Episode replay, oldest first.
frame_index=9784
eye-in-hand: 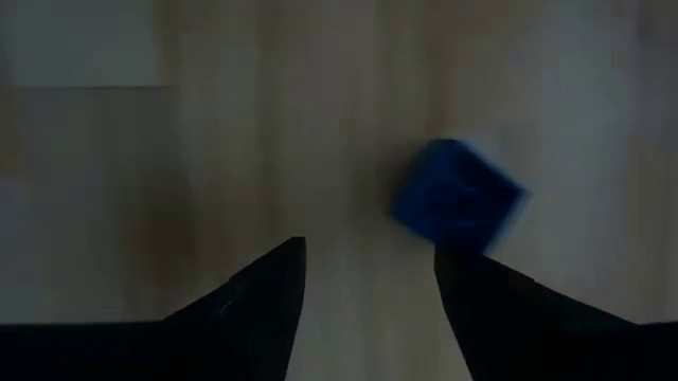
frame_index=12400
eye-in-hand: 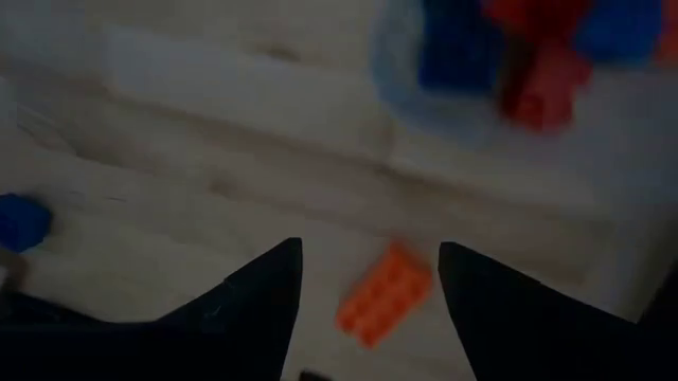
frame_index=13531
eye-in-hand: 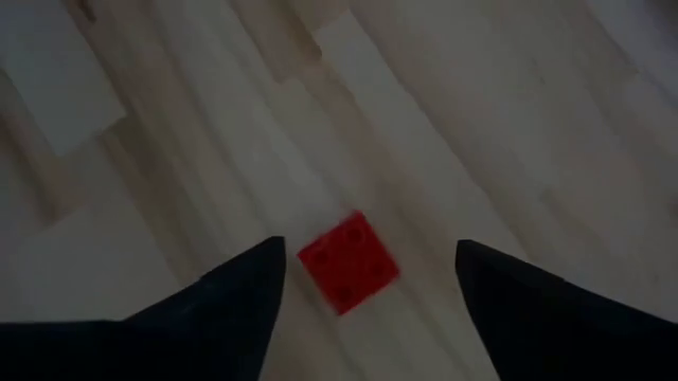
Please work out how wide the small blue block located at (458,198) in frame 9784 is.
around 38 mm

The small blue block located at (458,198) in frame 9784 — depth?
around 110 mm

